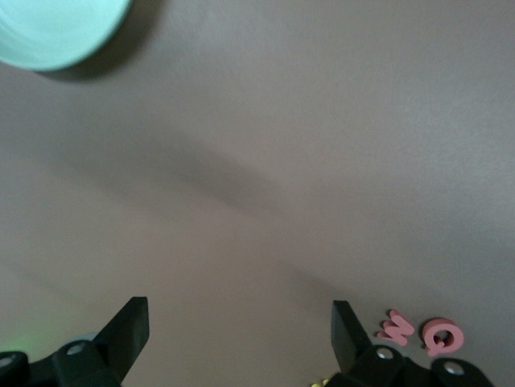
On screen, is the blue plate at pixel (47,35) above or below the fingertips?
above

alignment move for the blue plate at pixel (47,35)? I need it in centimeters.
left 17.2 and up 19.0

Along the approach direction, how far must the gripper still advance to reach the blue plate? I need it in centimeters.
11.7

